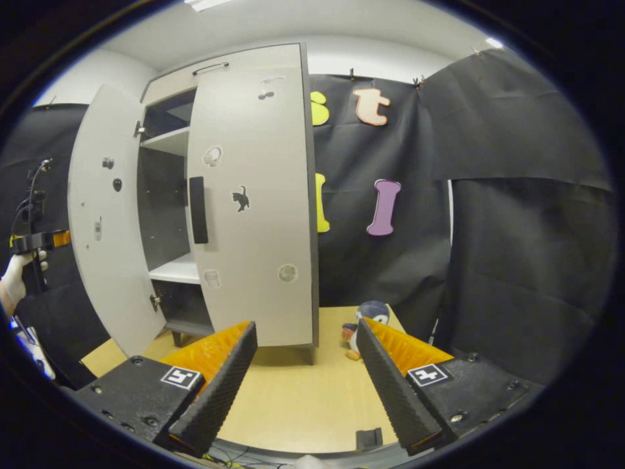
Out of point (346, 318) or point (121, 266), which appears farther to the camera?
point (346, 318)

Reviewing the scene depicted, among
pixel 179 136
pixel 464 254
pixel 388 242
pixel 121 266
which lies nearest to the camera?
pixel 121 266

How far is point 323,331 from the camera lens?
2.442 ft

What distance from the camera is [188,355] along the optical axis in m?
0.081

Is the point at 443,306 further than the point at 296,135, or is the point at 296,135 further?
the point at 443,306

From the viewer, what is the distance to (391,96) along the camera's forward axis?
2.898ft

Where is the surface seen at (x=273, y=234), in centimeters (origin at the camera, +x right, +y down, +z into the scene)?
(-7.8, 0.1, 41.7)

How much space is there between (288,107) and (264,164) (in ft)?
0.511

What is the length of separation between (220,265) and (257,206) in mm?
160

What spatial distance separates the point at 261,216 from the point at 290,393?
522mm

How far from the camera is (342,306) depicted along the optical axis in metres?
1.109

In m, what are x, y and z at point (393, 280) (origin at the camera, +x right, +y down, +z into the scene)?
(0.441, 0.279, 1.069)

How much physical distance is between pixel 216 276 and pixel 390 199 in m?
0.875

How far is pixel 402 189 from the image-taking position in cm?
97.9

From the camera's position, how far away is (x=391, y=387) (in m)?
0.070

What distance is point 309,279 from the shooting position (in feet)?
1.476

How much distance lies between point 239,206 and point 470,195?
896 mm

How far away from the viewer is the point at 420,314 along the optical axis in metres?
1.069

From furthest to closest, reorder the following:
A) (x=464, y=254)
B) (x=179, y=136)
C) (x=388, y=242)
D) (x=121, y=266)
(x=388, y=242)
(x=464, y=254)
(x=179, y=136)
(x=121, y=266)

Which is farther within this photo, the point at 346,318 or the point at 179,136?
the point at 346,318

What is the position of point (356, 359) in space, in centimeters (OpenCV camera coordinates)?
(14.9, 45.2, 55.9)

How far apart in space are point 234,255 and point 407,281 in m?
0.969

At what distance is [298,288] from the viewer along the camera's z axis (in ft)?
1.474
